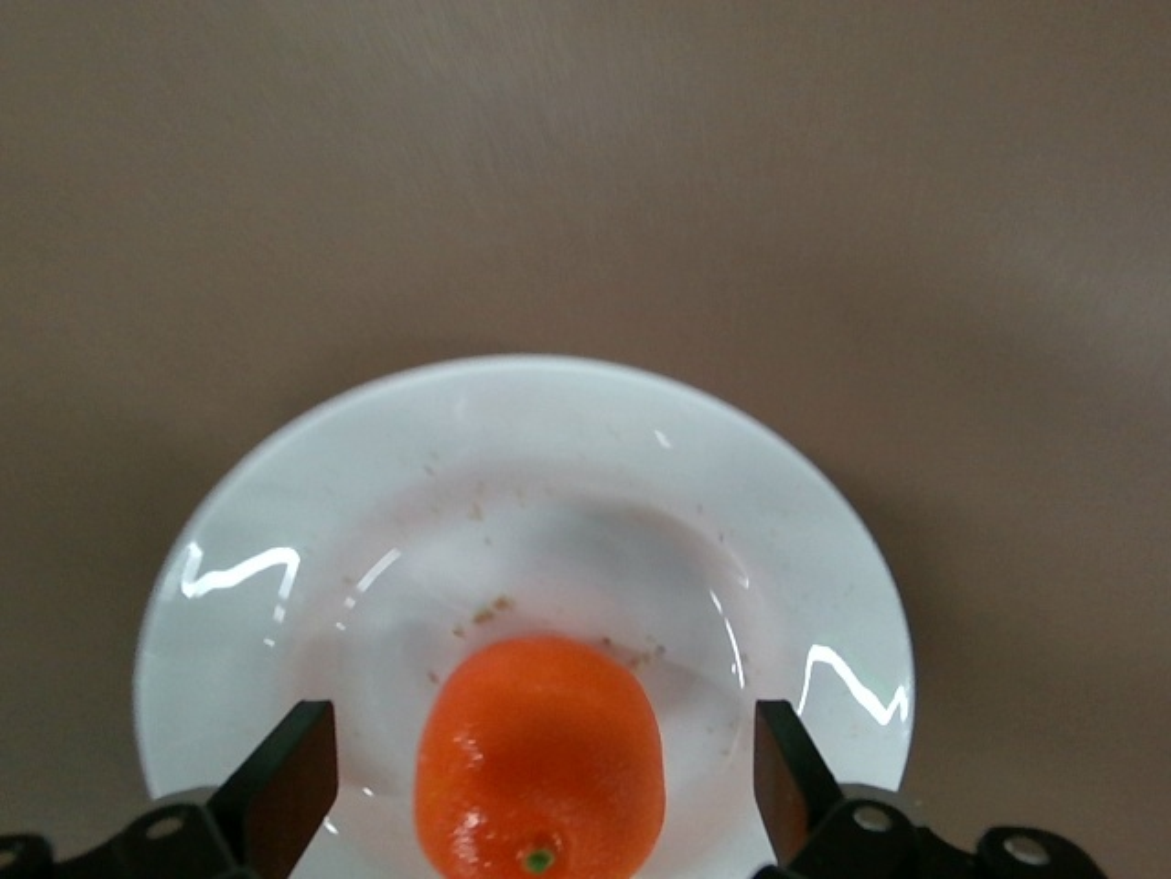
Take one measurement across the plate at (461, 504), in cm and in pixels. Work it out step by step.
Real size ≈ 21.5 cm
Opposite edges: (147, 617), (902, 617)
Size in the image = 902 − 147 = 755 px
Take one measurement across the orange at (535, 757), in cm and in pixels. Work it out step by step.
Real size ≈ 6.4 cm
Opposite edges: (418, 757), (661, 757)
Size in the image = 661 − 418 = 243 px
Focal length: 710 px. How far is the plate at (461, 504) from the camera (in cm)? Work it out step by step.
Depth = focal length × real size / size in the image = 710 × 21.5 / 755 = 20.2 cm
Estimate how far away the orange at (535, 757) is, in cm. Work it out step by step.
Depth = focal length × real size / size in the image = 710 × 6.4 / 243 = 18.7 cm
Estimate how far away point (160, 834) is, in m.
0.10
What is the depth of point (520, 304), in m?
0.21
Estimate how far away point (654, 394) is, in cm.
18.3
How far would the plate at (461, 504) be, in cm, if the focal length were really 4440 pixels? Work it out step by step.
Depth = focal length × real size / size in the image = 4440 × 21.5 / 755 = 126.4 cm
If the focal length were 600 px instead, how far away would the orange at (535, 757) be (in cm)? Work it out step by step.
Depth = focal length × real size / size in the image = 600 × 6.4 / 243 = 15.8 cm
